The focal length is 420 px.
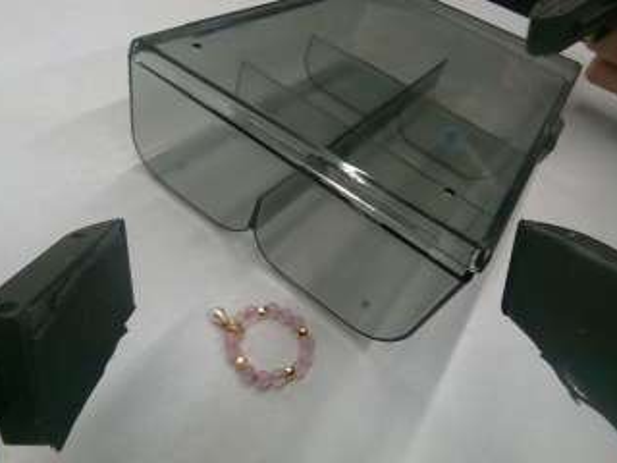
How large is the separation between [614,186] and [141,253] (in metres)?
0.28

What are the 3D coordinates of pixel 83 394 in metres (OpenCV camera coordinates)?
(-0.040, 0.029, 0.071)

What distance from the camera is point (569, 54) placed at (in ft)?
1.42

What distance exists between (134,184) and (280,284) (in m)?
0.07

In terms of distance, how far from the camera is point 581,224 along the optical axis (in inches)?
9.08

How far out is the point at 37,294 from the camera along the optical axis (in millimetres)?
59

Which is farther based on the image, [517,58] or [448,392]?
[517,58]

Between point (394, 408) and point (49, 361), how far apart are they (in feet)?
0.33

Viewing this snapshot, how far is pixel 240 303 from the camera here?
134mm

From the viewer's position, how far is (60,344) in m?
0.06

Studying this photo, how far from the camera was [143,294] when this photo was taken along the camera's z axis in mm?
125

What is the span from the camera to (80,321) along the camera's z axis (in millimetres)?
69

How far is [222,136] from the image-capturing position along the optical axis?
5.07 inches

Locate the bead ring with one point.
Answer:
[305, 346]

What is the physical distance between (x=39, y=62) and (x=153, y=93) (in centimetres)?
9.9

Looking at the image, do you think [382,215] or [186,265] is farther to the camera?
[186,265]

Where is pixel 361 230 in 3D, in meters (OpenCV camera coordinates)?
(0.015, 0.000, 0.119)

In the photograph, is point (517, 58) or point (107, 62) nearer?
point (107, 62)
